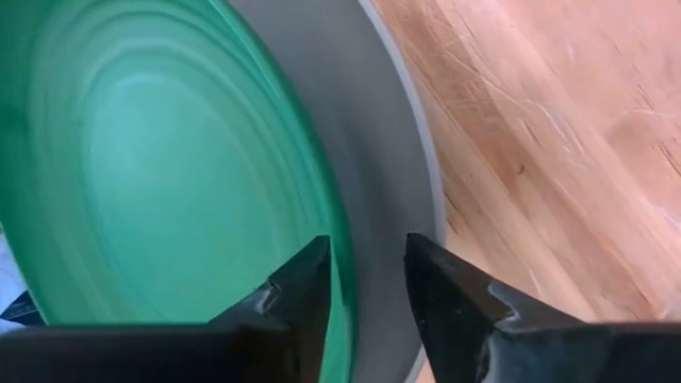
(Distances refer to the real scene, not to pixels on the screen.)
Going straight from pixel (503,219) to pixel (611,144) covers 56mm.
The camera is separated from pixel (666,64) by 134mm.
Between pixel (653,167) and pixel (503,219), the one that comes first in depth is pixel (653,167).
A straight line from pixel (515,249) to pixel (494,22) would be 111mm long.
The camera is separated from pixel (515,249) by 177mm.
The range from the camera to pixel (494,22) is 158mm.
Measured point to point, pixel (493,273) and pixel (653,167) are 84mm apart.
